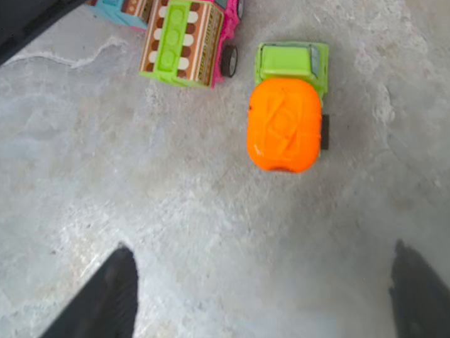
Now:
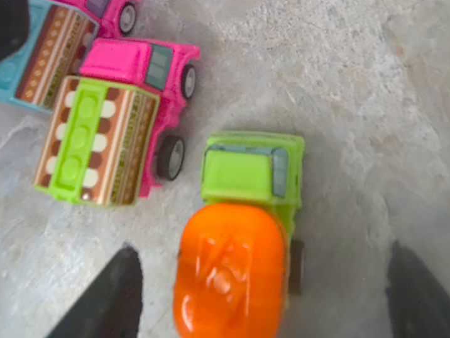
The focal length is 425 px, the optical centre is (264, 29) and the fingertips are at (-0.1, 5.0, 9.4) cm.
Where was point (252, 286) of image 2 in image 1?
[302, 125]
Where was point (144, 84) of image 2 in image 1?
[214, 1]
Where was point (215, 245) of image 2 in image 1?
[275, 100]
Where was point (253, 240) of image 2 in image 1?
[301, 98]
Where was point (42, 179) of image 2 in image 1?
[147, 67]
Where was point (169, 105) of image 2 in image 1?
[229, 21]
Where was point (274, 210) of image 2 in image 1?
[313, 82]
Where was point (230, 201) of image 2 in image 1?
[283, 76]
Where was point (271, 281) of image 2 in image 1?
[313, 123]
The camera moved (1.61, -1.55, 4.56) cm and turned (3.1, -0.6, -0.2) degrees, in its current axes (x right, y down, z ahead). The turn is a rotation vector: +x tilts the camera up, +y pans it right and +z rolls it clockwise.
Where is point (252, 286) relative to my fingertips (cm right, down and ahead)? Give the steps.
In image 1: (302, 125)
Lens distortion: small
Without the rotation = (302, 125) rotated by (-3.1, 0.6, 0.2) degrees = (307, 150)
Shift in y = 150 - 286 = -136 px
Pixels from centre = 150 - 29 = 121 px
Depth = (focal length * move down - pixels from centre * move ahead) / shift = (425 * (-1.55) - 121 * 4.56) / (-136) = (-658.75 - 551.76) / (-136) = -1210.51 / (-136) = 8.9 cm
Right of the camera ≈ -0.2 cm
Down from the camera ≈ 5.0 cm
From the fingertips = (right, down, depth) - fingertips = (-0.2, 5.0, 8.9) - (-0.1, 5.0, 9.4) = (-0.1, 0.0, -0.5) cm
If I closed now, would that point be between the fingertips? yes
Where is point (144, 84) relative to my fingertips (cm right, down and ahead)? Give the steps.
In image 1: (214, 1)
Lens distortion: small
Without the rotation = (214, 1) rotated by (-3.1, 0.6, 0.2) degrees = (219, 24)
Shift in x = 219 - 144 = 75 px
Pixels from centre = 219 - 264 = -45 px
Depth = (focal length * move right - pixels from centre * move ahead) / shift = (425 * 1.61 - (-45) * 4.56) / 75 = (684.25 - (-205.2)) / 75 = 889.45 / 75 = 11.9 cm
Right of the camera ≈ -3.3 cm
Down from the camera ≈ 1.4 cm
From the fingertips = (right, down, depth) - fingertips = (-3.3, 1.4, 11.9) - (-0.1, 5.0, 9.4) = (-3.2, -3.6, 2.5) cm
If I closed now, would that point be between the fingertips? no
